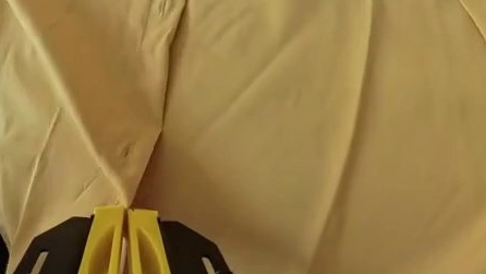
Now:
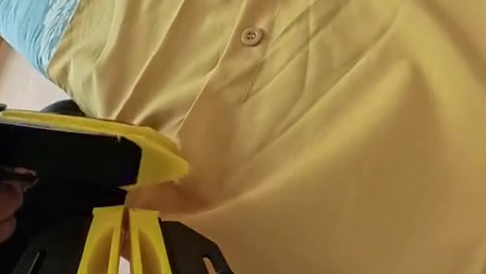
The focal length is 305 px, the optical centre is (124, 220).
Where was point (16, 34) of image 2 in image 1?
out of view
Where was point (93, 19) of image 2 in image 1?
out of view
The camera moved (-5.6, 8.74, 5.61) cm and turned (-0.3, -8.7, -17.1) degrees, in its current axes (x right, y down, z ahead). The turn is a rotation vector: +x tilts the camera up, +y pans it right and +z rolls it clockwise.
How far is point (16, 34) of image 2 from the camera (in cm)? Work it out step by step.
In image 1: out of view, so can't triangulate
Depth ~ 63.5 cm
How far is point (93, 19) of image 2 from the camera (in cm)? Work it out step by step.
In image 1: out of view, so can't triangulate
Depth ~ 35.9 cm
